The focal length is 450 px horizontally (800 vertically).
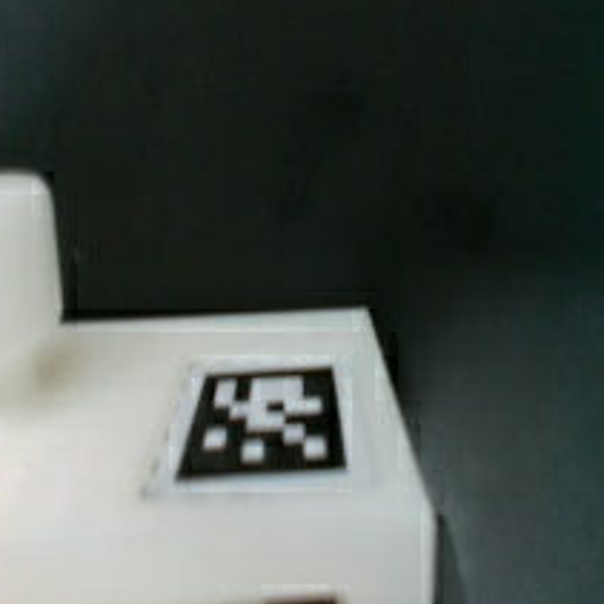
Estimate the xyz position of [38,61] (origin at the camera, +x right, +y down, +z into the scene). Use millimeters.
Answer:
(-47, -24, 82)

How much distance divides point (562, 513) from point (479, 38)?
0.060 meters

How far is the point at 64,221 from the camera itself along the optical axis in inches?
3.40

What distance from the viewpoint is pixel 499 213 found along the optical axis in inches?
3.40

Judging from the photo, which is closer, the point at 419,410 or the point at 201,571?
the point at 201,571

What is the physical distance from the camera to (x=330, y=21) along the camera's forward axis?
0.264 ft

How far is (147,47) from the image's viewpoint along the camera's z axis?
8.1 cm

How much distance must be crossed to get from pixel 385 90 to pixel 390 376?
1.26 inches

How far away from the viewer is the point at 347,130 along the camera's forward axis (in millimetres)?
84

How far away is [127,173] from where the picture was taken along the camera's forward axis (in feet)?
0.278

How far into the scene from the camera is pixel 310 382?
2.70 inches

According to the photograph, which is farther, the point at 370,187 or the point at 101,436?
the point at 370,187

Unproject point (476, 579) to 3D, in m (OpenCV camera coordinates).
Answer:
(0.039, 0.035, 0.100)

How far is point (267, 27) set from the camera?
3.18 inches

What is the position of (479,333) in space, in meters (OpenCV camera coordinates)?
(0.036, 0.004, 0.091)

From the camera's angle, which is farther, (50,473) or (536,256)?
(536,256)

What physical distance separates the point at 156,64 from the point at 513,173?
6.7 cm

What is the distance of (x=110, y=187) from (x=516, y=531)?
0.304ft

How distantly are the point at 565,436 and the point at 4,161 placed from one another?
0.376 feet

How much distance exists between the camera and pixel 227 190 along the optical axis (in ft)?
0.280
